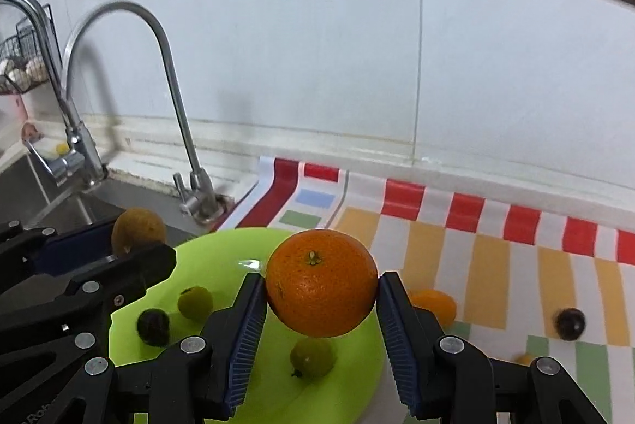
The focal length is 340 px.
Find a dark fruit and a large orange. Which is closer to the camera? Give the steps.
Dark fruit: pixel (154, 324), depth ~ 21.7 cm
Large orange: pixel (321, 277), depth ~ 10.9 cm
Depths: 10.9 < 21.7
Closer to the camera: large orange
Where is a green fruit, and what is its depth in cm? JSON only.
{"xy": [196, 301], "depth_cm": 23.9}
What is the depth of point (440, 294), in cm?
23.0
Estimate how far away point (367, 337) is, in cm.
21.7
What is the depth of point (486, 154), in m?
0.32
